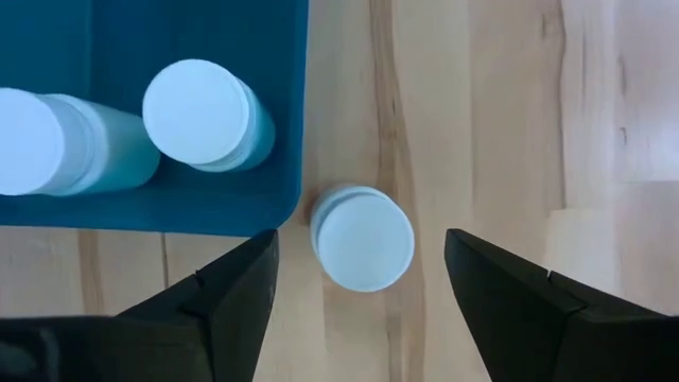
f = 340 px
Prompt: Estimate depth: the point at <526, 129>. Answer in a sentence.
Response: From the look of it, the point at <526, 129> is 0.201 m from the camera.

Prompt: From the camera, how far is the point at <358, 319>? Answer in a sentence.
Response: The depth at the point at <358, 319> is 0.200 m.

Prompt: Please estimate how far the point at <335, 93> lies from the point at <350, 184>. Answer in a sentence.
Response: A straight line from the point at <335, 93> to the point at <350, 184> would be 0.051 m long.

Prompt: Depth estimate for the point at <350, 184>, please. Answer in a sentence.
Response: The depth at the point at <350, 184> is 0.195 m.

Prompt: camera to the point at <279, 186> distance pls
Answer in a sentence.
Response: The depth of the point at <279, 186> is 0.189 m.

